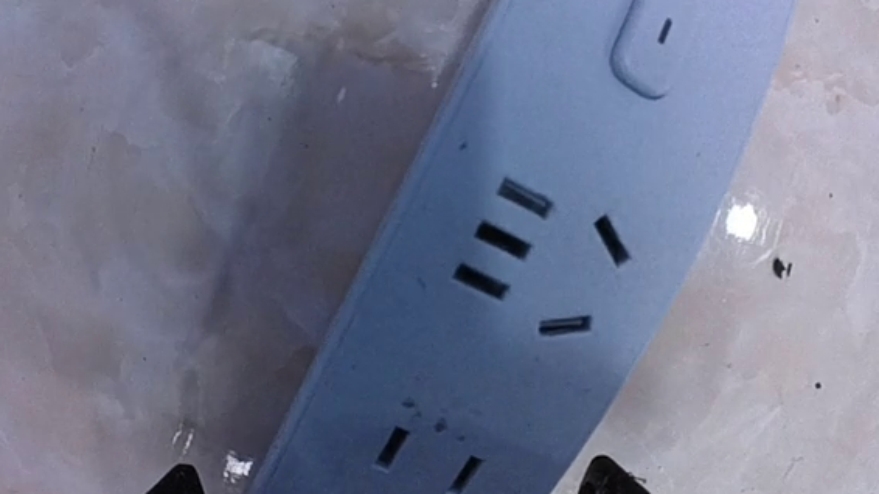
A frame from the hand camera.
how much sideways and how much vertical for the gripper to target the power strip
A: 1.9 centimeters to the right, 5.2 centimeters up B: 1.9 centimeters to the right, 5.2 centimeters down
A
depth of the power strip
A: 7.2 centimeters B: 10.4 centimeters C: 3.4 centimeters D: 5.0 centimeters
A
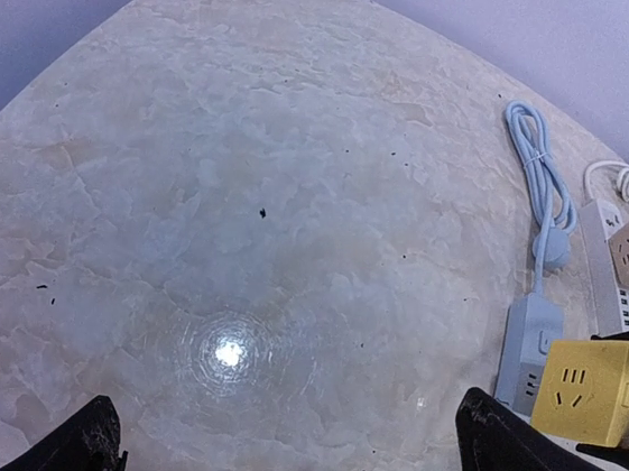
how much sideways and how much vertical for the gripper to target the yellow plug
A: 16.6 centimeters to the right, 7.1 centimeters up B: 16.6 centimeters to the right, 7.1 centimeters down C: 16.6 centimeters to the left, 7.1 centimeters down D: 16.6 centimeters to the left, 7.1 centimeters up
B
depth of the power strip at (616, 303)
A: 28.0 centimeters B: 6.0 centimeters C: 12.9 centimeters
A
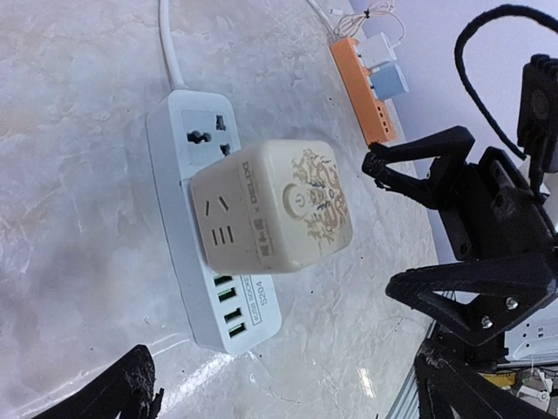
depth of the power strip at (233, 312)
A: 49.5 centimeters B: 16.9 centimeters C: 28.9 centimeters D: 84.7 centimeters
B
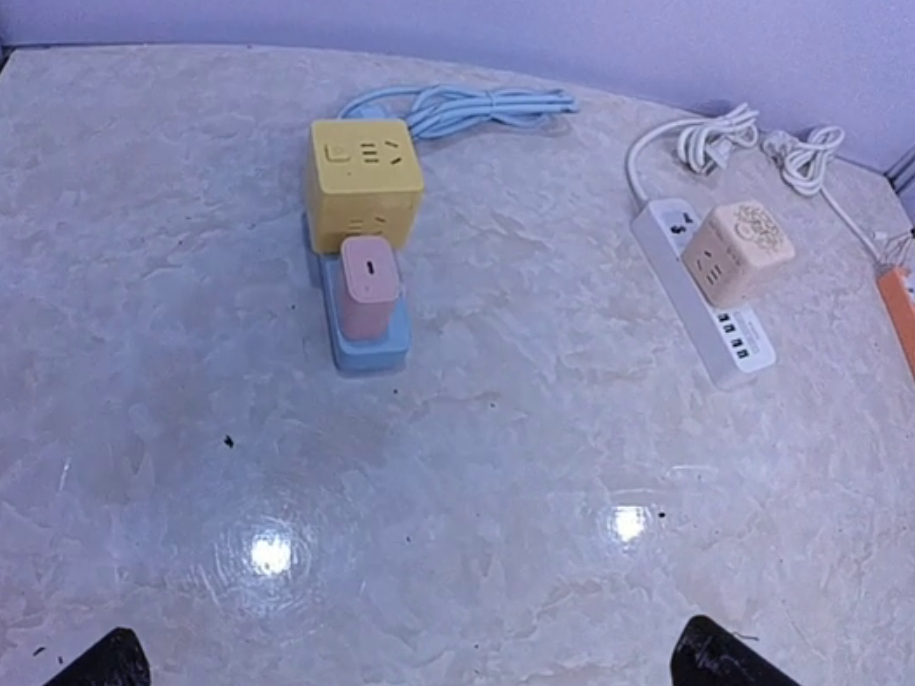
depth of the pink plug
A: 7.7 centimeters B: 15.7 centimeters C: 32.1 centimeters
C
